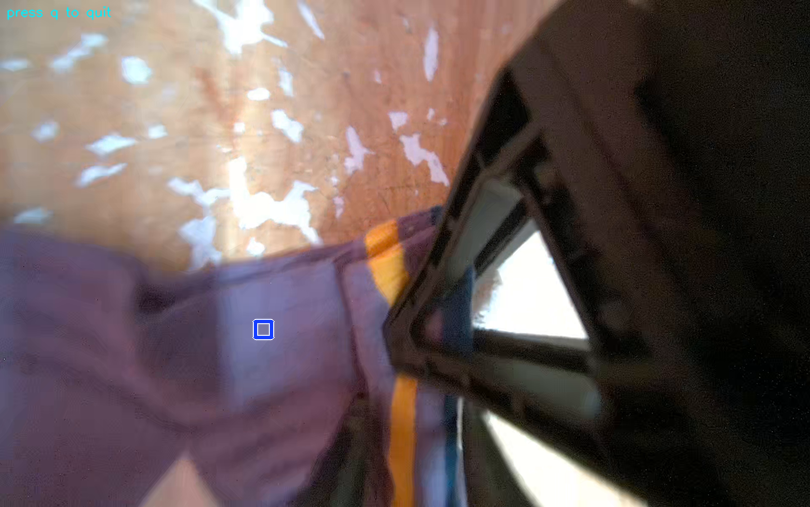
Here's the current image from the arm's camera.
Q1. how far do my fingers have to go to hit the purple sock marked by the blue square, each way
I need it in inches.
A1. 2.0in left, 0.8in up and 0.5in forward

